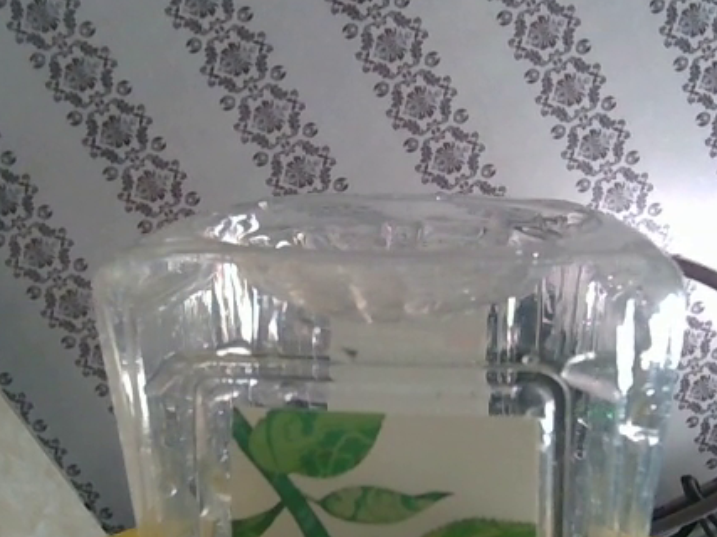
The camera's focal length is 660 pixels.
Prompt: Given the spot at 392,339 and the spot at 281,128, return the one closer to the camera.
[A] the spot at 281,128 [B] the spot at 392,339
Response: B

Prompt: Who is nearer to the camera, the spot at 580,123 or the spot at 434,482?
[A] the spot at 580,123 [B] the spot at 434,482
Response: B

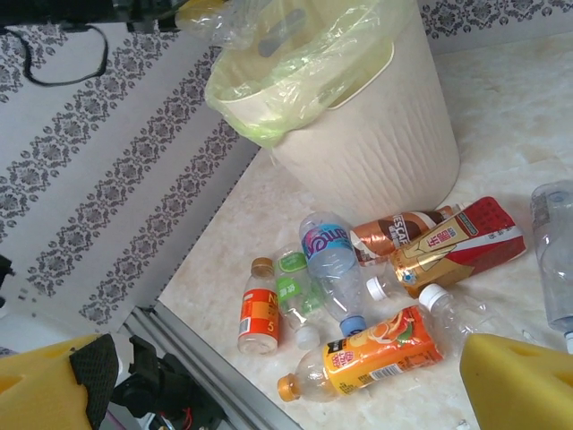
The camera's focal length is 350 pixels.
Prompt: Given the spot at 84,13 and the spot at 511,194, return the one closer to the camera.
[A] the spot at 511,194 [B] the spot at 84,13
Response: B

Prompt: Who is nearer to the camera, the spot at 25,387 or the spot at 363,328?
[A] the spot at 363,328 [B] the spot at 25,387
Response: B

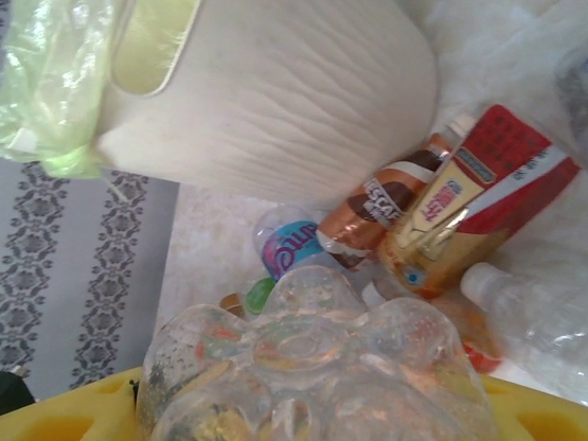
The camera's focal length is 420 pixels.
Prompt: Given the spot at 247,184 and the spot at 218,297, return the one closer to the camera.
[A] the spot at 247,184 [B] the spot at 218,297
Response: A

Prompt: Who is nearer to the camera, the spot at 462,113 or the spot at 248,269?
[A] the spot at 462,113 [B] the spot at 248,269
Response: A

